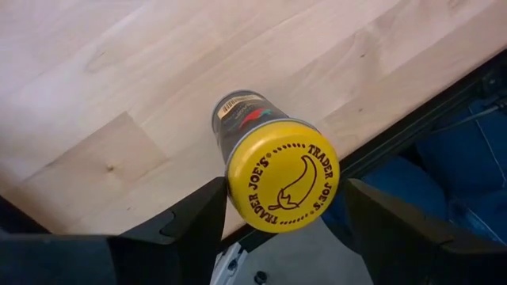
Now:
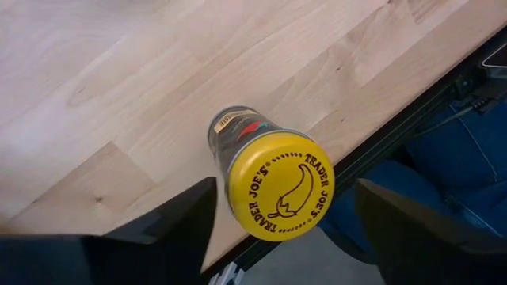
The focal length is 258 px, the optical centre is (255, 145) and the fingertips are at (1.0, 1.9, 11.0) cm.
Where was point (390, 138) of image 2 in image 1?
[407, 132]
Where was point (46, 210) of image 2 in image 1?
[60, 172]
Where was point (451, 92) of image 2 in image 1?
[477, 89]
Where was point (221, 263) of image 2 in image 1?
[227, 242]
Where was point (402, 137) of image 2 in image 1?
[419, 132]
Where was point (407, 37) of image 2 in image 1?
[440, 26]
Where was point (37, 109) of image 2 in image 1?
[56, 71]
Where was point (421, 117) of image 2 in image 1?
[442, 113]
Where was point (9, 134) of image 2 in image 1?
[26, 93]
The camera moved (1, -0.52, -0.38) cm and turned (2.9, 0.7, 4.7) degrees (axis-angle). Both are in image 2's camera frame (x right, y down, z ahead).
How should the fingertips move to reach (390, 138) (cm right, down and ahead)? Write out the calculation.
Same point in image 1: (407, 132)
Lens distortion: small, but there's too little parallax to triangulate reliably
Estimated depth ≈ 25.2 cm
Right of the camera = (x - centre x) * depth / focal length = (390 - 255) * 25.2 / 258 = 13.2 cm
Down from the camera = (y - centre y) * depth / focal length = (138 - 145) * 25.2 / 258 = -0.7 cm
Offset = (right, down, depth) - fingertips = (13.2, -0.7, 25.2) - (1.0, 1.9, 11.0) = (12.2, -2.6, 14.2) cm
Would closing now pinch that exact spot? no
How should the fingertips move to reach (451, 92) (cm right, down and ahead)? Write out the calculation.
Same point in image 1: (477, 89)
Lens distortion: small
Corrected for the turn = (477, 89) rotated by (-2.9, -0.7, -4.7) degrees = (464, 86)
Shift in x = 464 - 451 = 13 px
Pixels from centre = 464 - 255 = 209 px
Depth = (focal length * move right - pixels from centre * move ahead) / shift = (258 * 1 - 209 * (-0.38)) / 13 = (258 - (-79.42)) / 13 = 337.42 / 13 = 26.0 cm
Right of the camera ≈ 20.1 cm
Down from the camera ≈ -5.4 cm
Offset = (right, down, depth) - fingertips = (20.1, -5.4, 26.0) - (1.0, 1.9, 11.0) = (19.1, -7.3, 15.0) cm
Would closing now pinch that exact spot? no
